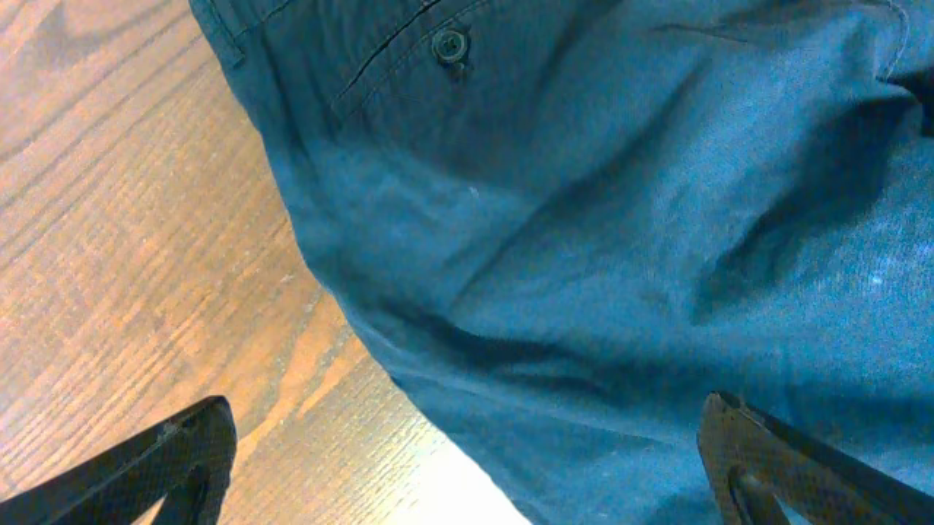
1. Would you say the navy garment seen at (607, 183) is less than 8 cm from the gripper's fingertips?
No.
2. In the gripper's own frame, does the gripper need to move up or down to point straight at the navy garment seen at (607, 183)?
Up.
